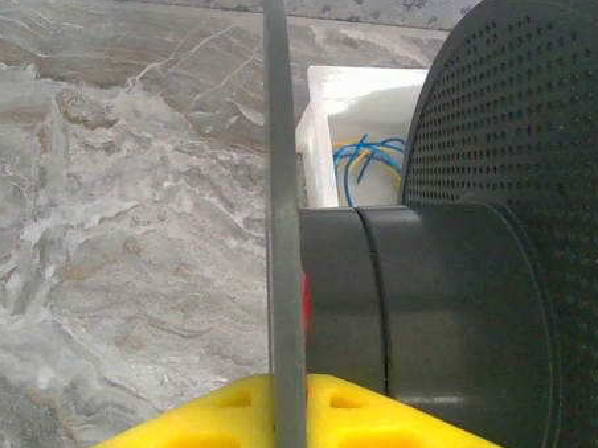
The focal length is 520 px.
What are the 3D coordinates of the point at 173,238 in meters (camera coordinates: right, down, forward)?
(-0.099, 0.011, 0.409)

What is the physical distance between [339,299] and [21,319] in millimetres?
328

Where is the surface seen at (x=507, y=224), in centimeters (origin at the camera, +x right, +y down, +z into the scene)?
(5.3, 0.0, 13.5)

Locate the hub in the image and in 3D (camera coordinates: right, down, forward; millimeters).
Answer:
[433, 300], at (31, 18, 121)

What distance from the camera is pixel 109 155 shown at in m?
0.42

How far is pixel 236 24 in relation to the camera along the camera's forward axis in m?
0.48

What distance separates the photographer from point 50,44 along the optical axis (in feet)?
1.42

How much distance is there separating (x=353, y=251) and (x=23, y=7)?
444 mm

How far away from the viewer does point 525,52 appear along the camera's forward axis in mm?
130

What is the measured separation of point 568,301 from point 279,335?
0.260 ft

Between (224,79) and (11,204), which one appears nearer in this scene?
(11,204)

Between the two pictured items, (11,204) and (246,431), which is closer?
(246,431)

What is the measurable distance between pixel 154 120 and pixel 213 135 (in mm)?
51

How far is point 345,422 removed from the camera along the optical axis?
73 millimetres

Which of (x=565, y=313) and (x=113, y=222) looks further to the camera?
(x=113, y=222)

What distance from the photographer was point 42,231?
0.39 m

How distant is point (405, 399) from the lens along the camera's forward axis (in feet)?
0.39

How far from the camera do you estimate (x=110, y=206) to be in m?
0.40
